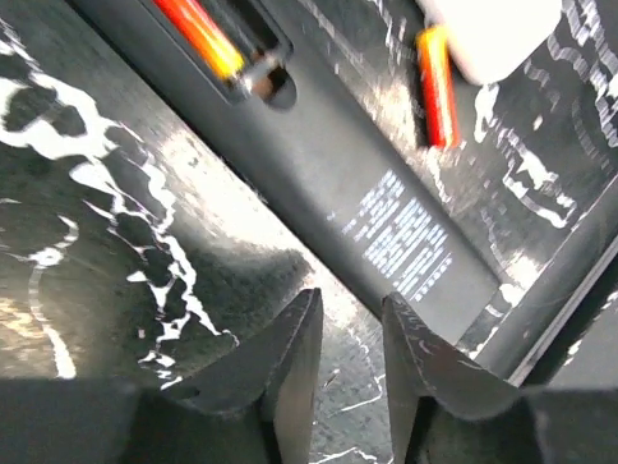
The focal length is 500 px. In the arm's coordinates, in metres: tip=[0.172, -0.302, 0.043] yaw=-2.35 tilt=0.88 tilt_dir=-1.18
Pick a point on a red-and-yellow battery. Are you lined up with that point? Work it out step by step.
Red-and-yellow battery: at (436, 72)
Where the gripper would land, going straight down: (308, 282)
Gap right in the image: about 0.046 m
Gap up in the image: about 0.078 m
Image right, in the arm's axes = (cos(yaw), sin(yaw)) = (cos(-2.35), sin(-2.35)) = (-0.703, -0.711)
Image up, in the arm's axes = (-sin(yaw), cos(yaw)) = (0.711, -0.703)
Move = gap right * image right + gap up * image up = 0.046 * (-0.703, -0.711) + 0.078 * (0.711, -0.703) = (0.023, -0.088) m
Target = tip + move = (0.172, -0.302) + (0.023, -0.088) = (0.195, -0.390) m
Length of the move = sqrt(0.023^2 + (-0.088)^2) = 0.091 m
Lined up (within 0.02 m)? 0.091 >= 0.02, so no
